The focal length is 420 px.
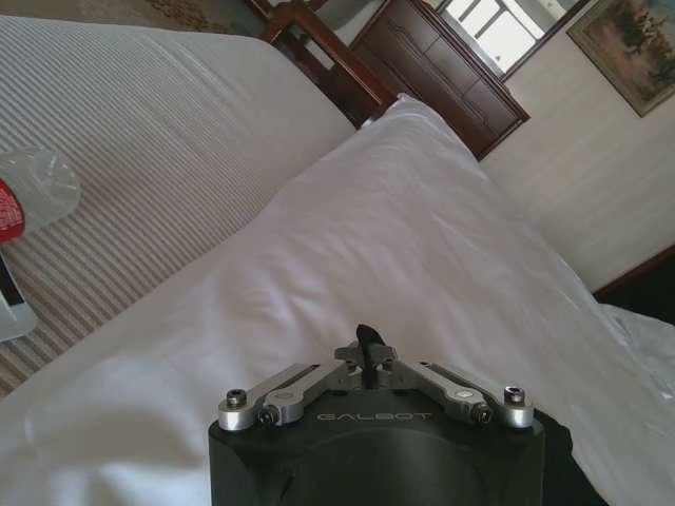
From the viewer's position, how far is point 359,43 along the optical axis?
2.647 meters

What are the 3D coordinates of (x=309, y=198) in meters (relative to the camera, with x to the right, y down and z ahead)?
(-0.039, -0.077, 0.521)

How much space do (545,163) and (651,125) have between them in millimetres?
685

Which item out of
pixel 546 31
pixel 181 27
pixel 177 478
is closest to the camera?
pixel 177 478

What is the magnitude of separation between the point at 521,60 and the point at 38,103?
10.068ft

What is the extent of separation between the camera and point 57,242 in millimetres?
385

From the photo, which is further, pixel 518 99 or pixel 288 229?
pixel 518 99

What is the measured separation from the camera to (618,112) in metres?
2.857

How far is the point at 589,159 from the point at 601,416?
2.990 meters

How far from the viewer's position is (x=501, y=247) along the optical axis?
0.795 metres

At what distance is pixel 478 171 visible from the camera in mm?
1218

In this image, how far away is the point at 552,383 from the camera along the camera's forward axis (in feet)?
1.740

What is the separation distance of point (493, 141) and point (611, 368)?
7.153ft

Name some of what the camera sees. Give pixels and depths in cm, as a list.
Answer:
- shirt (565, 460): 40.6 cm

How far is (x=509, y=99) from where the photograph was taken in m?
2.586

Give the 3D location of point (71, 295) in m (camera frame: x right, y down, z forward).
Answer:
(-0.238, 0.031, 0.364)

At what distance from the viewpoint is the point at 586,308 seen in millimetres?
1090

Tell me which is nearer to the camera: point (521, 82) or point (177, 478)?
point (177, 478)
